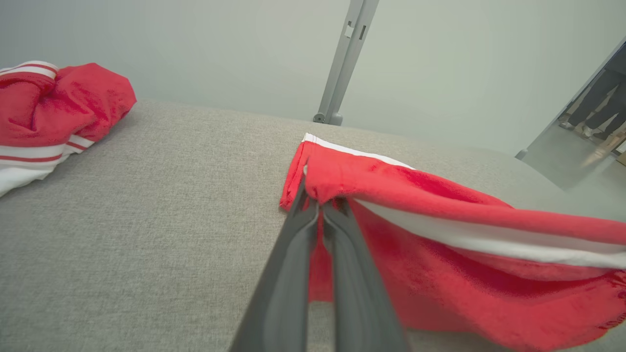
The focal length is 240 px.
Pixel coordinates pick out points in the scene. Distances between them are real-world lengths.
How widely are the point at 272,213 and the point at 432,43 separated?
72.1 cm

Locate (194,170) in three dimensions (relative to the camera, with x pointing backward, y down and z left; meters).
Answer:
(-0.245, 0.002, 0.121)

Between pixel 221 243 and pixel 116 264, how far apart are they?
71 mm

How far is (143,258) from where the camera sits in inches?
6.65

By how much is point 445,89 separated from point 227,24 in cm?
69.4

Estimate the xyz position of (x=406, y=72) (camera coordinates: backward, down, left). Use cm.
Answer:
(-72.3, -29.7, -28.8)

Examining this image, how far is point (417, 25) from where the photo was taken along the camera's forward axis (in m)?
0.642

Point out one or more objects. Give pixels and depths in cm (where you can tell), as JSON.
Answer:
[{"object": "grey metal post", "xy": [345, 58], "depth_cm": 66.3}, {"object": "garment", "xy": [464, 254]}]

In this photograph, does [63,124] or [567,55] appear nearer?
[63,124]

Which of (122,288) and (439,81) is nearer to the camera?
(122,288)

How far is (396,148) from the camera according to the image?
1.350ft

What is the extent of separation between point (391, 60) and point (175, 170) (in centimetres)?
66.6

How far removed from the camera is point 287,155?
0.305 metres

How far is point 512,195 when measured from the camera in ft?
1.284

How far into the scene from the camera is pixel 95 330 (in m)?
0.134

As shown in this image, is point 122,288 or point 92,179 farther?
point 92,179

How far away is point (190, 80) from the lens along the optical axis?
1.998ft

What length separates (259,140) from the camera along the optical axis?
1.048 ft
